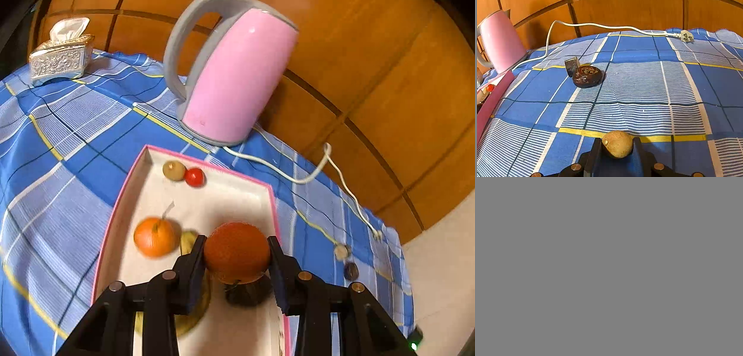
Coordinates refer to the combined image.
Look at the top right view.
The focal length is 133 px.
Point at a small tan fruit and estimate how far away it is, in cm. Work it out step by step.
Pixel: (618, 143)
Endpoints: (616, 158), (618, 130)
Span in the image = sqrt((618 - 616)^2 + (158 - 130)^2) = 28 px
True span: about 2.4 cm
Depth = focal length * true span / span in the image = 133 * 2.4 / 28 = 11.4 cm
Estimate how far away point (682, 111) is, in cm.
13.8
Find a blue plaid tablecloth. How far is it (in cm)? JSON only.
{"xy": [663, 89], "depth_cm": 17.0}
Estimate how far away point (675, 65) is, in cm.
20.8
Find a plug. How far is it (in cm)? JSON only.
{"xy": [687, 37], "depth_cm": 27.4}
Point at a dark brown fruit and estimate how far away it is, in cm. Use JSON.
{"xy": [587, 76], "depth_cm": 18.8}
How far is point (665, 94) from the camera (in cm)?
16.2
